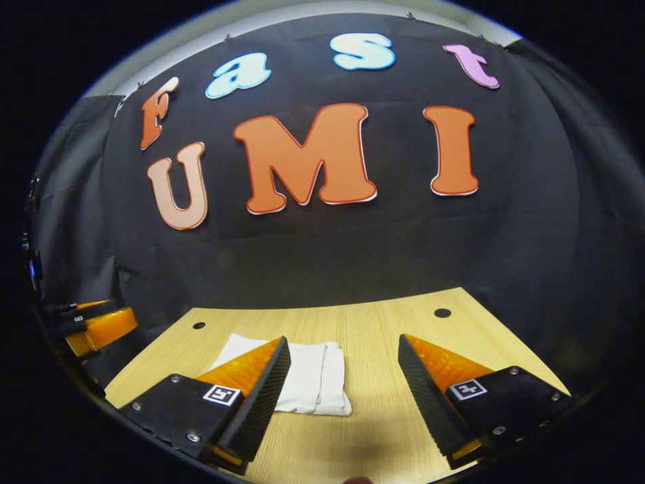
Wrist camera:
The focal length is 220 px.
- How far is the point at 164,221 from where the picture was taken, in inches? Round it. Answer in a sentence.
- The distance between the lens and the point at 164,221 is 23 in.
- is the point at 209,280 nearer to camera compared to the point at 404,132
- nope
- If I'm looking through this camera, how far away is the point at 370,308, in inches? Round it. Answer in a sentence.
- The camera sees the point at 370,308 at a depth of 25 in.
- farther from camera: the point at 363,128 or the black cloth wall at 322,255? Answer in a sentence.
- Of the point at 363,128 and the black cloth wall at 322,255, the more distant from the viewpoint is the black cloth wall at 322,255.
